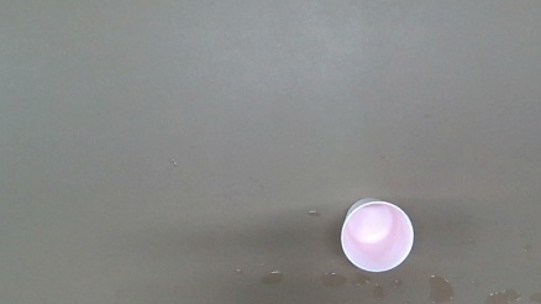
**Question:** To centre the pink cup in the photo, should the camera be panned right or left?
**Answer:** right

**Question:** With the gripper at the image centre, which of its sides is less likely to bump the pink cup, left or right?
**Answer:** left

